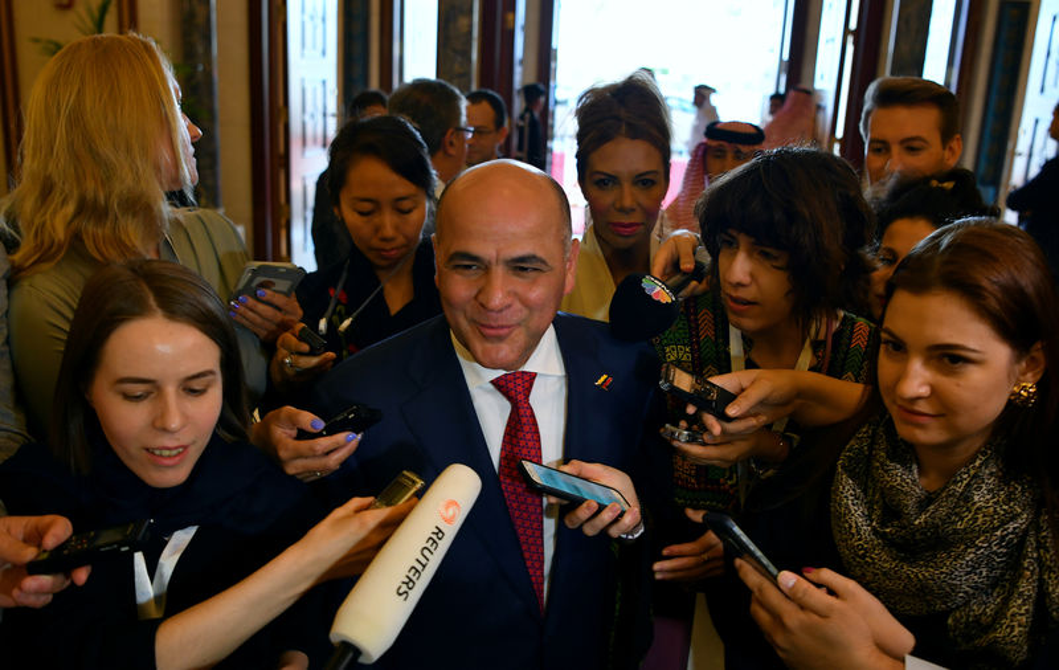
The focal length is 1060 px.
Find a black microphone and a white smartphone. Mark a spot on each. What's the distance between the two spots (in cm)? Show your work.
Black microphone: pixel (647, 303), depth ≈ 136.7 cm
White smartphone: pixel (569, 485), depth ≈ 113.1 cm
Offset in the image plane ≈ 22.8 cm
Depth offset = 136.7 - 113.1 = 23.6 cm
Distance = √(offset in the image plane² + depth offset²) = √(22.8² + 23.6²) = 32.8 cm
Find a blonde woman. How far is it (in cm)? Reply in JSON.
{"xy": [110, 201], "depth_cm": 154.5}
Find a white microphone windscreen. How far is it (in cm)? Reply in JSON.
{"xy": [405, 564], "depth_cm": 98.5}
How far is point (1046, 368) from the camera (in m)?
1.178
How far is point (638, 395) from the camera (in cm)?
142.3
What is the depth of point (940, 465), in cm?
125.0
